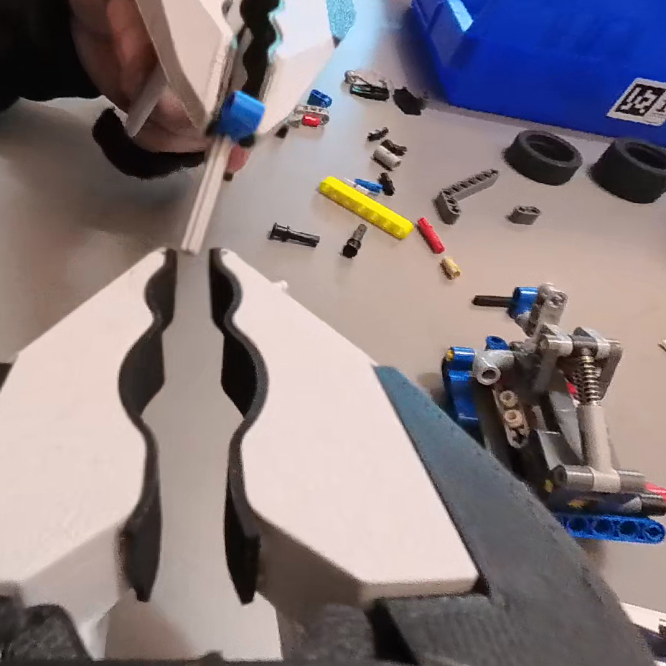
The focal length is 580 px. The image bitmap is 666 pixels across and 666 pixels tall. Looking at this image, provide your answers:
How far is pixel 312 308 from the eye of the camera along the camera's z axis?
0.270 m

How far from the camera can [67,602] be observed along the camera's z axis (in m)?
0.063

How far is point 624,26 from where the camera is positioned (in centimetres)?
41.1

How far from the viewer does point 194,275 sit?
0.258m

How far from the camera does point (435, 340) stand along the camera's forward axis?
11.15 inches

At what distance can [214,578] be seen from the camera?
18.1 cm

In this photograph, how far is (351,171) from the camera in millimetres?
354

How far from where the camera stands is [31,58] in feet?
0.807
